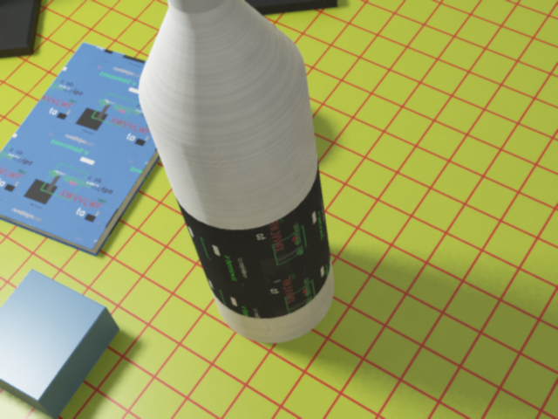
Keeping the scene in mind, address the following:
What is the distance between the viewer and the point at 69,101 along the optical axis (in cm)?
76.6

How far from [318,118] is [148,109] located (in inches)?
11.99

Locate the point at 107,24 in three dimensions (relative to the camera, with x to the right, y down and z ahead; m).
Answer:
(-0.159, -0.171, 0.827)

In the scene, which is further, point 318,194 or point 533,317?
point 533,317

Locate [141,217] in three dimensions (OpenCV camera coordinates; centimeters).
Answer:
(-10.9, 0.7, 70.6)

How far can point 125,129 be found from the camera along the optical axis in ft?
2.43

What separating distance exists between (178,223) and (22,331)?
0.480 ft

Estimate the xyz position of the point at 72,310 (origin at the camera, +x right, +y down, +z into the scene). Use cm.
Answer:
(-14.4, 7.0, 62.5)

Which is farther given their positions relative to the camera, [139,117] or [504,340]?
[139,117]

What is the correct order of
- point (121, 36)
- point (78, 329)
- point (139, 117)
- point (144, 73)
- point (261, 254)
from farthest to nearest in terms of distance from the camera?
point (121, 36) > point (139, 117) > point (78, 329) > point (261, 254) > point (144, 73)

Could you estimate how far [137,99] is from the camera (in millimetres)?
758

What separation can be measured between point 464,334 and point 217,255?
19.5cm

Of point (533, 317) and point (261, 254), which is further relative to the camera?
point (533, 317)

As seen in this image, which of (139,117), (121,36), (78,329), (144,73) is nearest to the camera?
(144,73)

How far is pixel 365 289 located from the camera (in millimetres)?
650

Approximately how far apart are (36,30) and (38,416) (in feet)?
1.24

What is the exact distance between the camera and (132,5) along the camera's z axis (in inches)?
32.97

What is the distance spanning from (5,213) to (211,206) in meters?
0.28

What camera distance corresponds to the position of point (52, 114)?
0.76 metres

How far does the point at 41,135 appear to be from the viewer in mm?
749

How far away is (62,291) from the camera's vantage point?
0.63 metres

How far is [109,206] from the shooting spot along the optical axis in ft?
2.30

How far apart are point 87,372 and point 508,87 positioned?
1.320 ft
